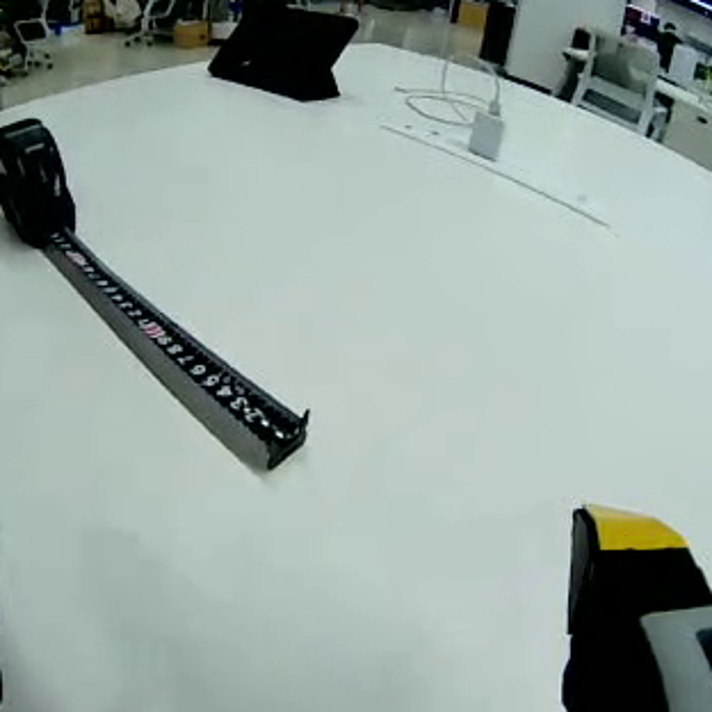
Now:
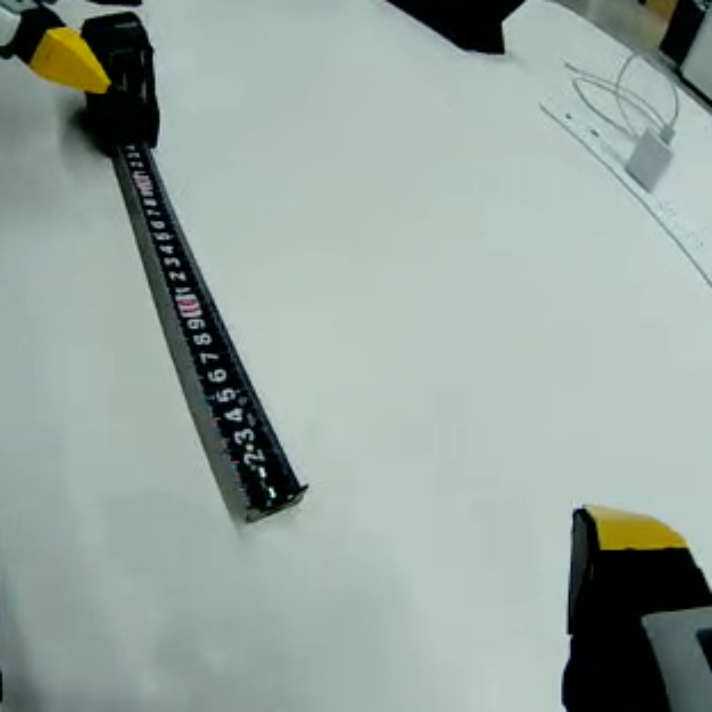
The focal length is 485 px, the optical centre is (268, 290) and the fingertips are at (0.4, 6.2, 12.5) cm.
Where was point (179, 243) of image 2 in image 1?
[125, 291]
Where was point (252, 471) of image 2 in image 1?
[256, 425]
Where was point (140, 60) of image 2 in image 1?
[51, 154]
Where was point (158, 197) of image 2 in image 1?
[94, 265]
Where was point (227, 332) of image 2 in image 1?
[193, 338]
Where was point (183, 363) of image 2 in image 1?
[165, 369]
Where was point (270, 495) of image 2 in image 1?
[278, 436]
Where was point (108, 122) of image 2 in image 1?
[31, 212]
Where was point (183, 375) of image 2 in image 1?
[166, 378]
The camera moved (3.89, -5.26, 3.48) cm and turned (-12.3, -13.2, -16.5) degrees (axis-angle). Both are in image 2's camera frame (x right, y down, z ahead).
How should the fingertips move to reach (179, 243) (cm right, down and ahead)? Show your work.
Same point in image 1: (125, 291)
Lens distortion: small
With the camera's turn undone = (125, 291) rotated by (12.3, 13.2, 16.5) degrees = (258, 163)
Shift in y = 163 - 243 = -80 px
Pixels from centre = 163 - 290 = -127 px
Depth = (focal length × move down - pixels from centre × move ahead) / shift = (485 × (-5.26) - (-127) × 3.48) / (-80) = (-2551.1 - (-441.96)) / (-80) = -2109.14 / (-80) = 26.4 cm
Right of the camera = (x - centre x) × depth / focal length = (179 - 268) × 26.4 / 485 = -4.8 cm
Down from the camera = (y - centre y) × depth / focal length = (243 - 290) × 26.4 / 485 = -2.6 cm
From the fingertips = (right, down, depth) - fingertips = (-4.8, -2.6, 26.4) - (0.4, 6.2, 12.5) = (-5.2, -8.8, 13.9) cm
Between the fingers? no
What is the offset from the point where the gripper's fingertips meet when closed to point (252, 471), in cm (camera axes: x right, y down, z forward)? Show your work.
Same point in image 1: (256, 425)
Lens distortion: small
With the camera's turn undone = (256, 425) rotated by (12.3, 13.2, 16.5) degrees = (344, 327)
Shift in y = 327 - 471 = -144 px
Pixels from centre = 327 - 290 = 37 px
Depth = (focal length × move down - pixels from centre × move ahead) / shift = (485 × (-5.26) - 37 × 3.48) / (-144) = (-2551.1 - 128.76) / (-144) = -2679.86 / (-144) = 18.6 cm
Right of the camera ≈ -0.6 cm
Down from the camera ≈ 7.3 cm
From the fingertips = (right, down, depth) - fingertips = (-0.6, 7.3, 18.6) - (0.4, 6.2, 12.5) = (-1.0, 1.1, 6.1) cm
Between the fingers? no
